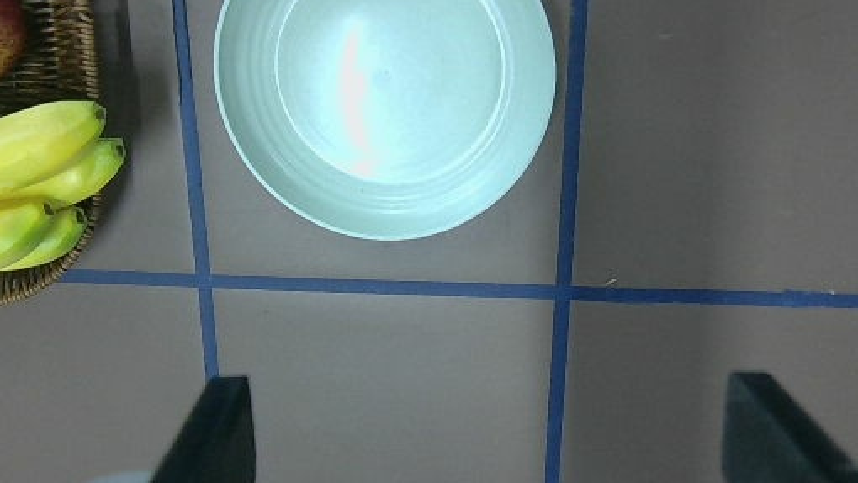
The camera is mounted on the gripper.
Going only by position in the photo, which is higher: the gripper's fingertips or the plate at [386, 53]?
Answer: the plate at [386, 53]
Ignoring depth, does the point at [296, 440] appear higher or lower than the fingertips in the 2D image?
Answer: lower
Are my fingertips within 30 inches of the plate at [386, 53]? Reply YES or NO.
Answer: YES
